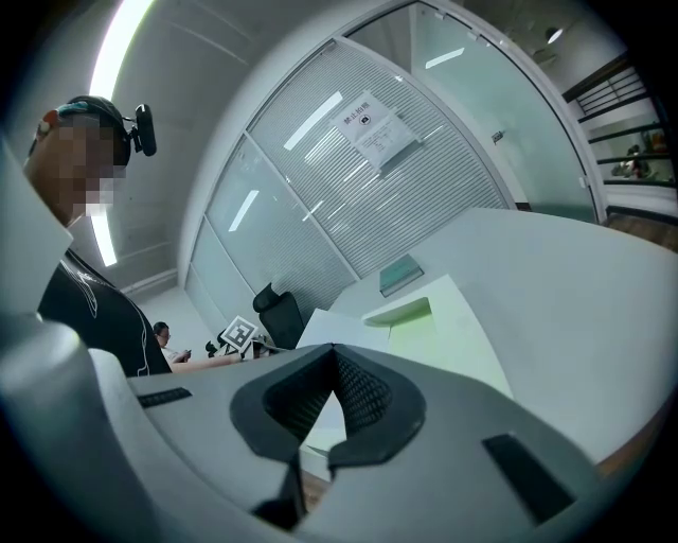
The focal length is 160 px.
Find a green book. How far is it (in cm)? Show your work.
Position in the image: (404, 270)
Edges: (380, 285), (416, 263)
Size in the image = √((416 − 380)² + (285 − 263)²) = 42 px
Real size ≈ 16.5 cm
Depth = focal length × real size ÷ size in the image = 160 × 16.5 ÷ 42 = 62.9 cm
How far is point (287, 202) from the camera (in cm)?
118.5
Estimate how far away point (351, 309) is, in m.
0.75
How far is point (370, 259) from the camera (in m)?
1.10
